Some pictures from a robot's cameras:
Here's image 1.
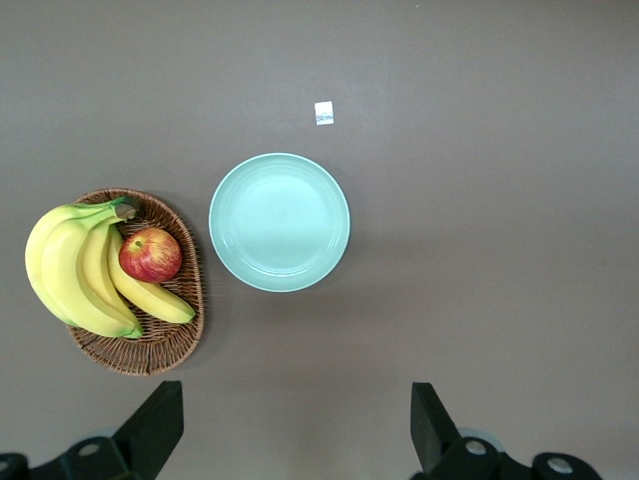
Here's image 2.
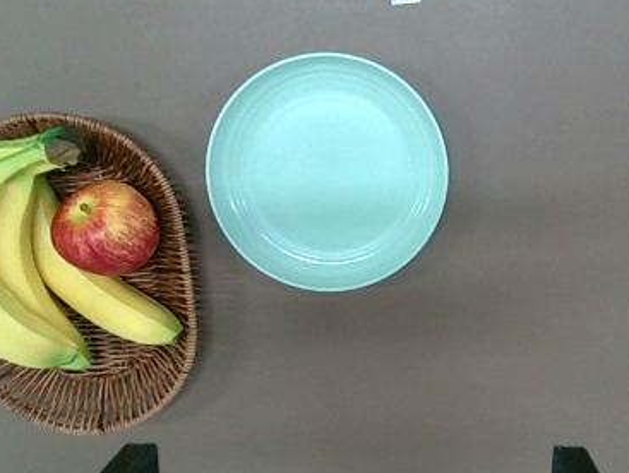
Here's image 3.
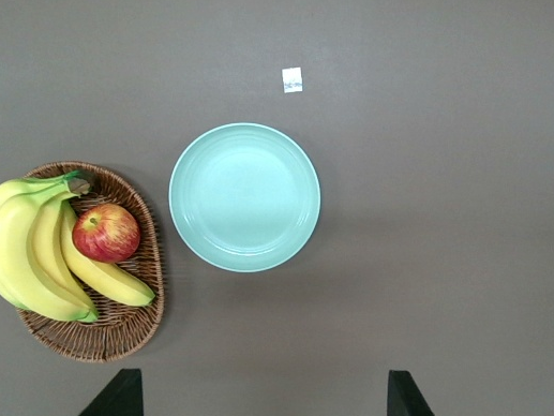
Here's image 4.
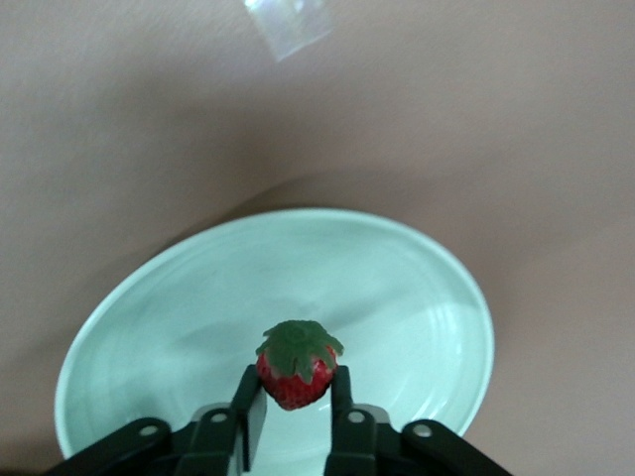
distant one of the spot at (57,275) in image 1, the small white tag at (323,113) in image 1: small white tag at (323,113) in image 1
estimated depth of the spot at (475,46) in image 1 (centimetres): 52
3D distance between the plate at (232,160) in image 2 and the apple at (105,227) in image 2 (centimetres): 11
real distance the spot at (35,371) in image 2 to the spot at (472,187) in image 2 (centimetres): 42
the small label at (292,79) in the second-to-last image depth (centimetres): 54
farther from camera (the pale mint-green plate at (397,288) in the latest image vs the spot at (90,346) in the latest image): pale mint-green plate at (397,288) in the latest image
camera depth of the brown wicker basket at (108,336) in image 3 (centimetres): 60
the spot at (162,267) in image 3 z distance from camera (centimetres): 59
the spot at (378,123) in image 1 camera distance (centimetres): 54
